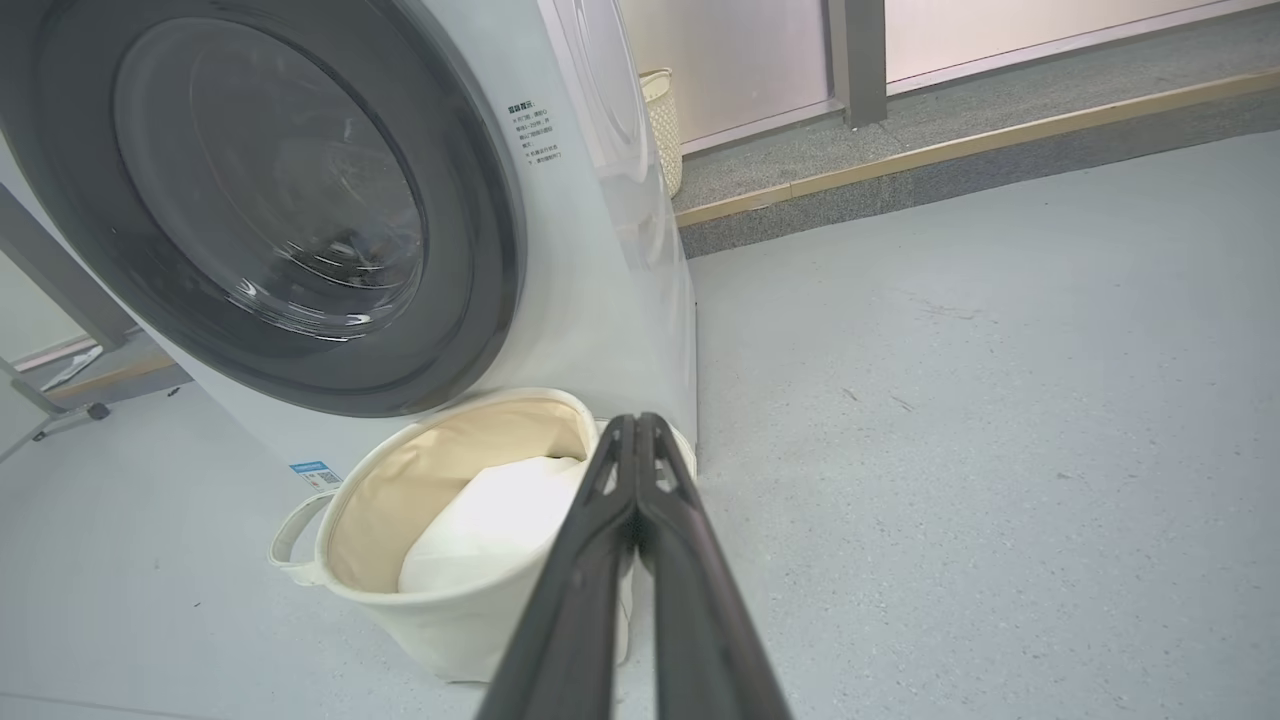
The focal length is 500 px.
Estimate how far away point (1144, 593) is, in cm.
42.0
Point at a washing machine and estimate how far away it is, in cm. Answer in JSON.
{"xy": [344, 181], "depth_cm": 47.3}
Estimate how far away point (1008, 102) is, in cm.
103.0
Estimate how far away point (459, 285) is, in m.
0.471
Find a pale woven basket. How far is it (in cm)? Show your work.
Pixel: (655, 81)
Endpoints: (654, 71), (674, 193)
Span in the image = sqrt((674 - 654)^2 + (193 - 71)^2) = 124 px
True span ≈ 25.1 cm
Depth = focal length * true span / span in the image = 500 * 25.1 / 124 = 101.2 cm
